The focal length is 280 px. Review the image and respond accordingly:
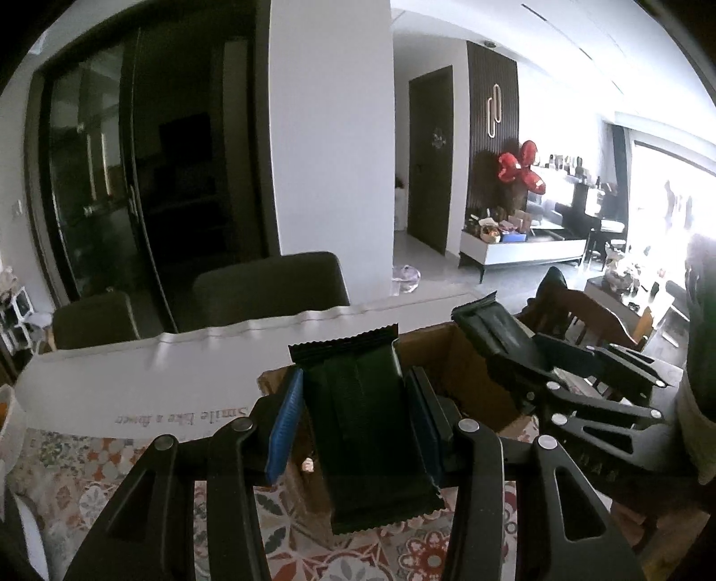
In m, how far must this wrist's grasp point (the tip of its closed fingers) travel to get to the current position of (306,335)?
0.43

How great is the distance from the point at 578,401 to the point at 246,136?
1.44 metres

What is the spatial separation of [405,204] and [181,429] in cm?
356.6

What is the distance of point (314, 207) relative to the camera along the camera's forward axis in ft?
4.08

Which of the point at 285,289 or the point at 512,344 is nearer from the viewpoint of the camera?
the point at 512,344

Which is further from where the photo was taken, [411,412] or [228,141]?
[228,141]

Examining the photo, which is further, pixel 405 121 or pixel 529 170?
pixel 405 121

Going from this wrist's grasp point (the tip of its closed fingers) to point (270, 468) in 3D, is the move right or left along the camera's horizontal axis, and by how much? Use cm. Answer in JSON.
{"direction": "left", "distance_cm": 2.3}

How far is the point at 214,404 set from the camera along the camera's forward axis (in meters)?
0.38

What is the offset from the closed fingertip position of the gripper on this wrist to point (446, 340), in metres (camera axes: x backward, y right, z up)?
(-0.190, 0.112, -0.010)

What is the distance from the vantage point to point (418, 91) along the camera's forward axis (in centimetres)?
249.5

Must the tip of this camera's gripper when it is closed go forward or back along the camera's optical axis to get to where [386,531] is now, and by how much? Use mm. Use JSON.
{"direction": "forward", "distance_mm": 96}

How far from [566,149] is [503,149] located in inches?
48.64

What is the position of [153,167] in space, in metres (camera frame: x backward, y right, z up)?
(-0.997, -1.031, 0.700)

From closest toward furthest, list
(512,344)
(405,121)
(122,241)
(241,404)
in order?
(512,344) < (241,404) < (122,241) < (405,121)

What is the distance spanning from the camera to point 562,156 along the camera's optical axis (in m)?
2.25

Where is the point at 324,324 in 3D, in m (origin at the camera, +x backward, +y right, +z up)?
(-0.580, -0.064, -0.044)

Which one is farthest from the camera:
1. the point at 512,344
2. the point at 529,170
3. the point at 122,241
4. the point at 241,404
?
the point at 529,170

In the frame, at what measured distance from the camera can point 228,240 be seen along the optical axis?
1.37 metres

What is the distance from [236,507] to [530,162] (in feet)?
10.27

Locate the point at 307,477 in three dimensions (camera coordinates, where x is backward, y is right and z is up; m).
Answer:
(-0.277, -0.056, -0.207)

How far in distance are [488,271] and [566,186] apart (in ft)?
5.73

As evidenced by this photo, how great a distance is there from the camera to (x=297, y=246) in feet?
4.31

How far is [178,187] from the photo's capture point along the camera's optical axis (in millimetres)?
1121

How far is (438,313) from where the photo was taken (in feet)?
1.97

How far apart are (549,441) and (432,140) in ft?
10.76

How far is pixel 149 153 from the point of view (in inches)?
37.45
